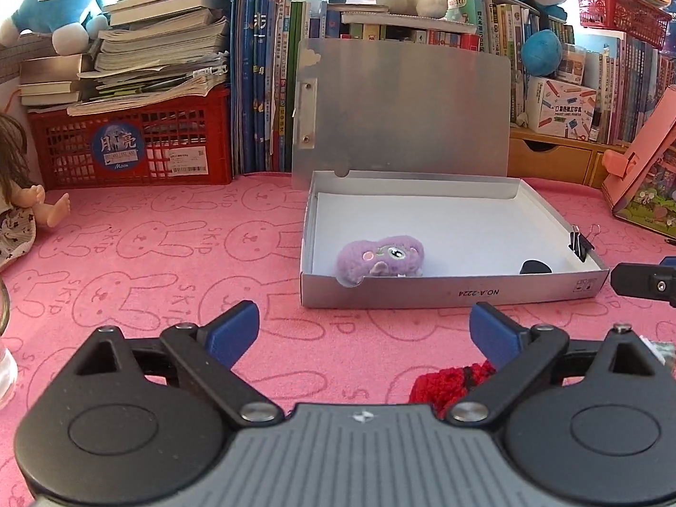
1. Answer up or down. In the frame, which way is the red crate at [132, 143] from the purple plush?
up
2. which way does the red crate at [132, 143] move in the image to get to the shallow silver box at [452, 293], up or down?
down
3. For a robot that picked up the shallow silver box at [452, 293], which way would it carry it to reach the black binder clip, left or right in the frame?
right
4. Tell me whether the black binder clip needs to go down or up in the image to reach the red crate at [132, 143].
up
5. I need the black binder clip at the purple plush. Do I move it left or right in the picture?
left
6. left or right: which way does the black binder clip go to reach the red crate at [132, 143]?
left
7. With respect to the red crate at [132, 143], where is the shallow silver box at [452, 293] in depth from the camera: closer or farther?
closer
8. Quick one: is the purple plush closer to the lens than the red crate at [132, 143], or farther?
closer
